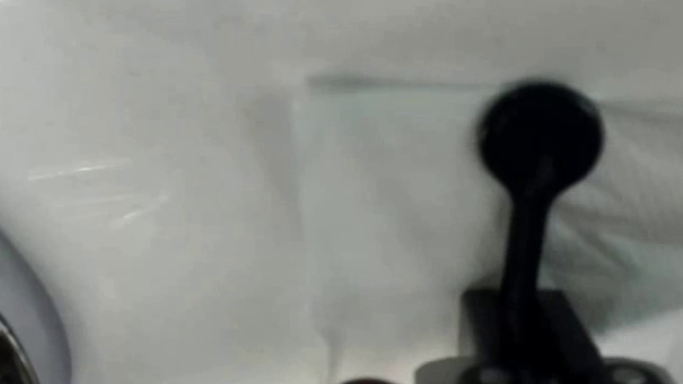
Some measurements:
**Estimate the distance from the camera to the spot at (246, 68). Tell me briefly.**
Depth: 0.15 meters.

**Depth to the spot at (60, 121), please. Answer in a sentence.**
It's 0.16 meters away.

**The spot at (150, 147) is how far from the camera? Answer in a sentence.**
It's 0.16 meters away.

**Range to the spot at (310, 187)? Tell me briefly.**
Somewhere near 0.16 meters.

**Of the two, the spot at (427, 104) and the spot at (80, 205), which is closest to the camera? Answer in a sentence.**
The spot at (427, 104) is closer to the camera.

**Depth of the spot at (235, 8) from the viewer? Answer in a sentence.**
I'd say 0.14 meters.

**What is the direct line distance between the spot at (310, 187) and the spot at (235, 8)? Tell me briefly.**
~0.04 meters

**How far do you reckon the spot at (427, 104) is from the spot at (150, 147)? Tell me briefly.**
About 0.05 meters, straight-line.

